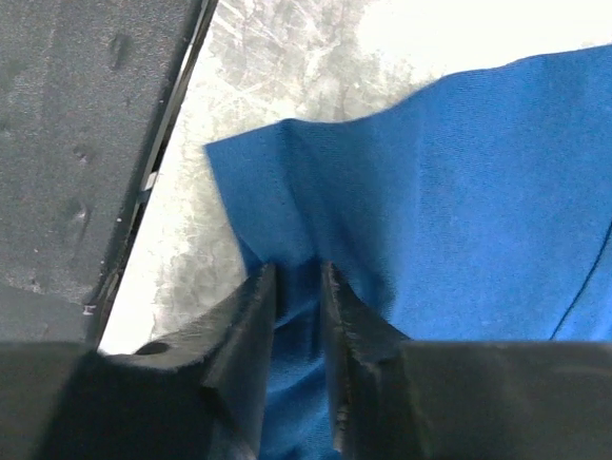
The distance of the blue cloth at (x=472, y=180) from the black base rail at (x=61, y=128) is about 143 millimetres.
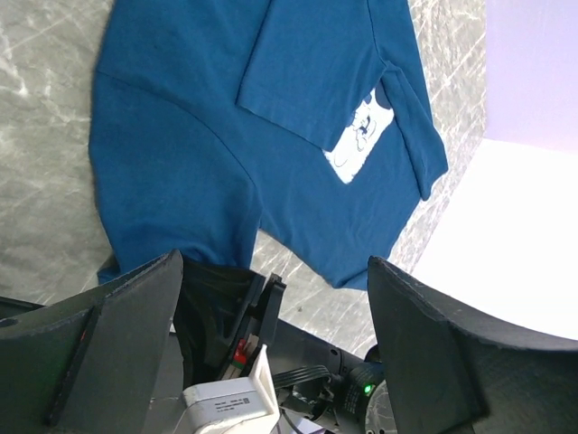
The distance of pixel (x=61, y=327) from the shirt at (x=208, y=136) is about 240 millimetres.
